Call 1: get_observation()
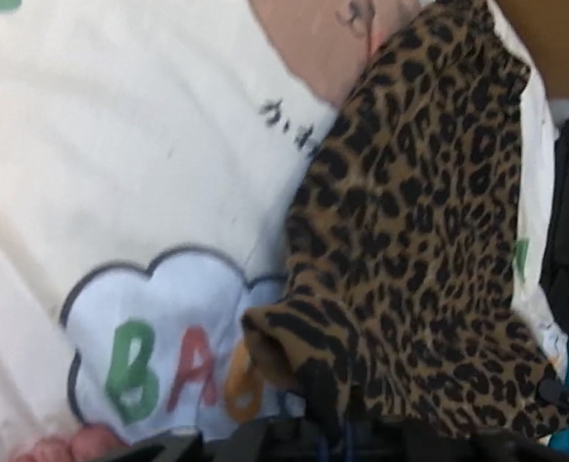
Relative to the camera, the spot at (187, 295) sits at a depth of 214 mm.
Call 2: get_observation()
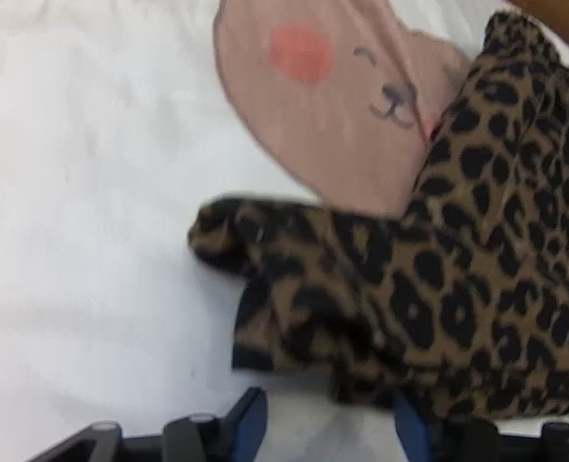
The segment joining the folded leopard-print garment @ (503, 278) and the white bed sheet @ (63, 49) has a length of 228 mm.
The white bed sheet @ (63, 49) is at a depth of 172 mm.
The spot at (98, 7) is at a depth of 185 mm.
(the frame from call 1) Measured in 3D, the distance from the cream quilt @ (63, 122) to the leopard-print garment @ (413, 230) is 237 mm.
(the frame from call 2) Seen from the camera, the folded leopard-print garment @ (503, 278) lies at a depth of 190 mm.
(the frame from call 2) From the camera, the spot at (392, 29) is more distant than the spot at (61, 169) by 93 mm.
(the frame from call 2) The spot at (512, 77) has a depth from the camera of 221 mm.
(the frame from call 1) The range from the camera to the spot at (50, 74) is 171 mm.
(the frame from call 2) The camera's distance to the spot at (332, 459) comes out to 162 mm.
